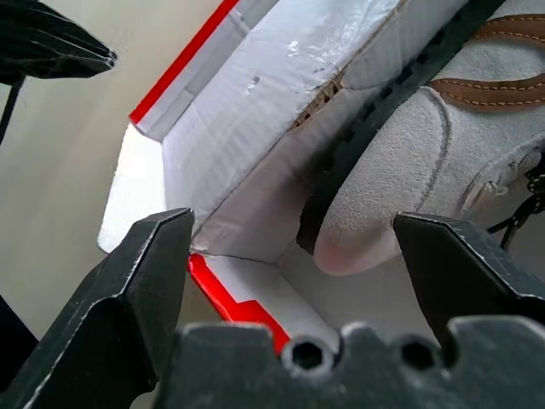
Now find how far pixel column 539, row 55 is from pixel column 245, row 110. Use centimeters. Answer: 9.6 centimeters
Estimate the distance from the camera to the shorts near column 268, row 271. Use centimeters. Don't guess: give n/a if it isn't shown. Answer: n/a
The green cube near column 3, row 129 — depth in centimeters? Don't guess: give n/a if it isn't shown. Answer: n/a
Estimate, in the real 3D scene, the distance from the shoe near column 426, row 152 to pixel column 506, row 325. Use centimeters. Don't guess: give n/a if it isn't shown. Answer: 6.6 centimeters
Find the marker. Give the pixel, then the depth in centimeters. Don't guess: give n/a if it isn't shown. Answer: n/a
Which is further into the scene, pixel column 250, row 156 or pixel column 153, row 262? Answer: Pixel column 250, row 156
